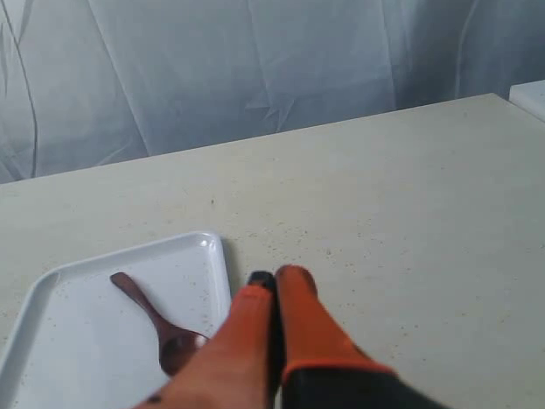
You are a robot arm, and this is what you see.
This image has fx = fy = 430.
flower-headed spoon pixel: Not in frame
lens-to-tray at pixel (x=73, y=363) distance: 14.1 in
spoon (x, y): (x=160, y=323)
the spot at (x=537, y=130) distance from lens: 22.3 in
